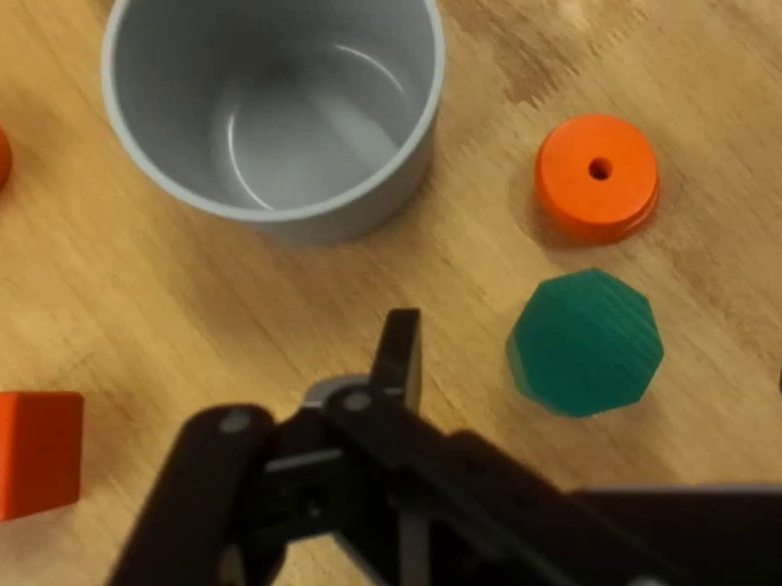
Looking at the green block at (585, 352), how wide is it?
The real width of the green block at (585, 352) is roughly 37 mm.

